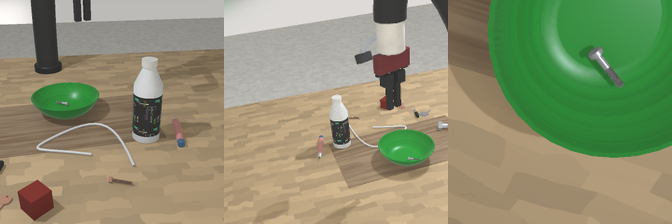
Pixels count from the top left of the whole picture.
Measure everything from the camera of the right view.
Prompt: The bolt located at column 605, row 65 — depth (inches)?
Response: About 12.3 in from the camera.

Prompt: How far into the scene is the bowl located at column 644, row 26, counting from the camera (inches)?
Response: Close to 12.5 in.

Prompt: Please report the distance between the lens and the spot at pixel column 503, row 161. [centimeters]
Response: 34.2 cm from the camera.

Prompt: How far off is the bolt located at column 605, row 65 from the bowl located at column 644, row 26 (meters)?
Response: It's about 0.037 m.

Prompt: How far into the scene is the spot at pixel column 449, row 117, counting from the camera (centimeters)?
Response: Roughly 32.3 cm from the viewpoint.

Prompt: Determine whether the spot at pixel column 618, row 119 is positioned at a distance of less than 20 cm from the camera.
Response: no

